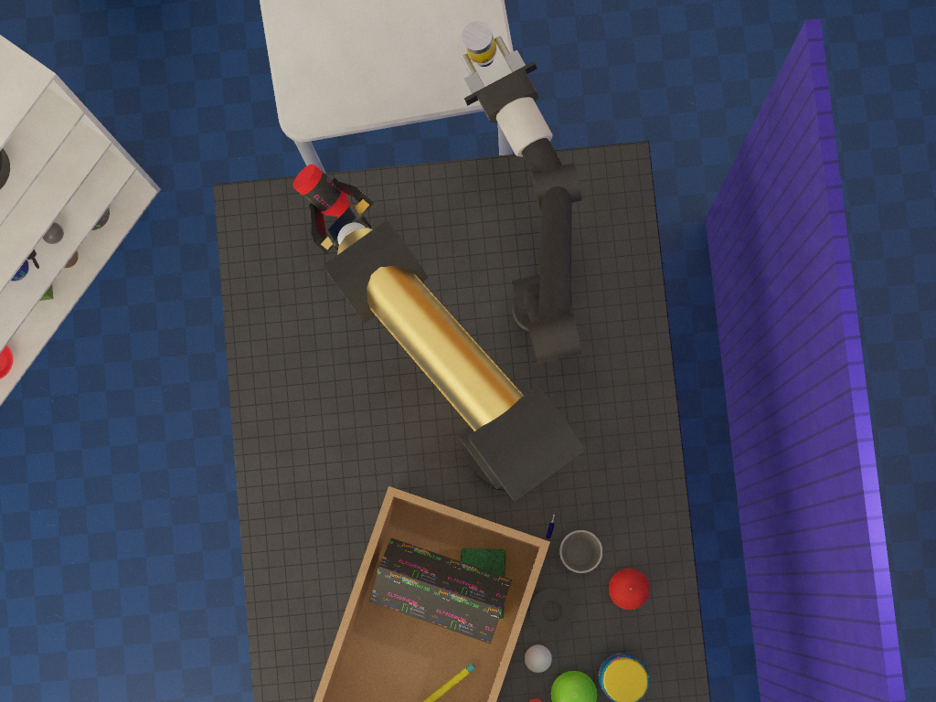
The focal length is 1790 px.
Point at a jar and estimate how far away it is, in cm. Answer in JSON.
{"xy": [623, 678], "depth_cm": 268.2}
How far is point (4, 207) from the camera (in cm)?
305.4
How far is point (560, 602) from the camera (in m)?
2.81
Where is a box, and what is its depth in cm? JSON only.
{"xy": [440, 590], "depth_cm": 269.5}
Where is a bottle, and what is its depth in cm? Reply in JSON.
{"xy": [479, 43], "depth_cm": 264.1}
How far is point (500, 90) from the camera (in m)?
2.65
